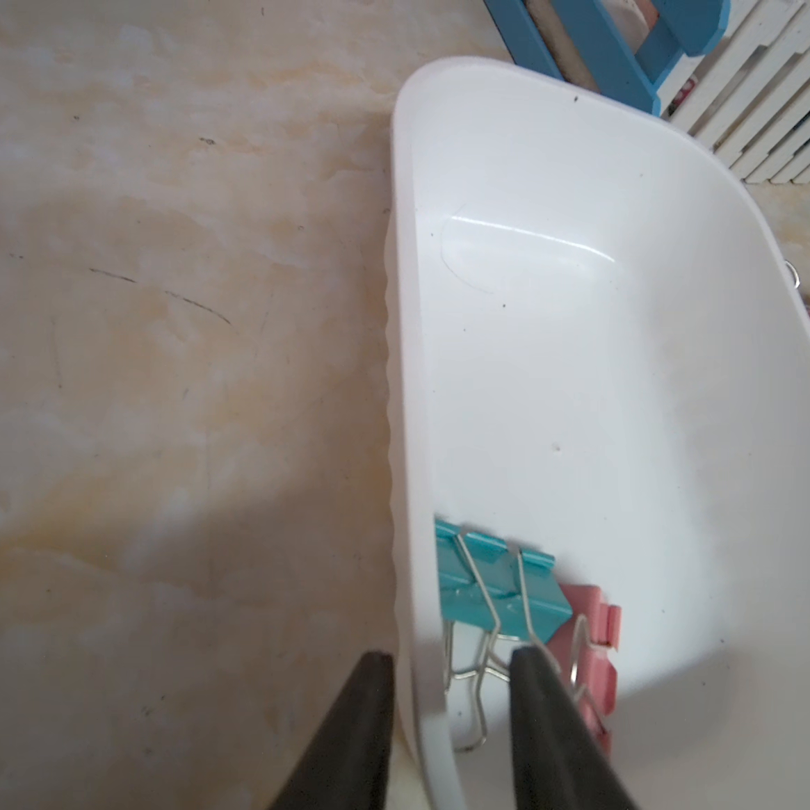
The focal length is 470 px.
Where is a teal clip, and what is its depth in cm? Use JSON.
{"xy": [493, 554], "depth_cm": 15.8}
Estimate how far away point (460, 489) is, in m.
0.172
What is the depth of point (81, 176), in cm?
17.2
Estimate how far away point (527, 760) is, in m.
0.077
